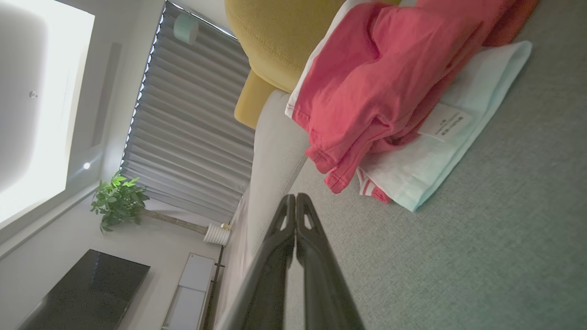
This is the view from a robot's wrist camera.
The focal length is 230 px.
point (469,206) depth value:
14.0 centimeters
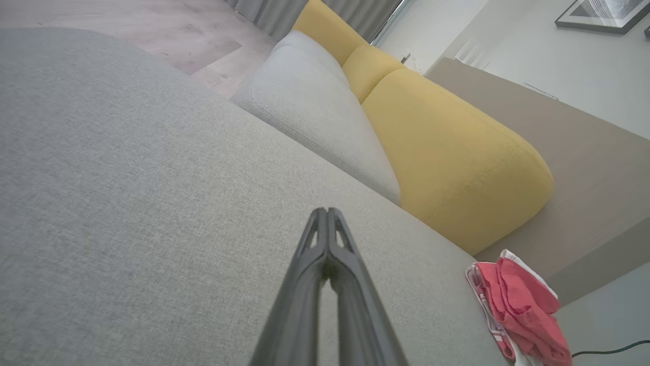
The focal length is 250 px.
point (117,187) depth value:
18.4 centimeters
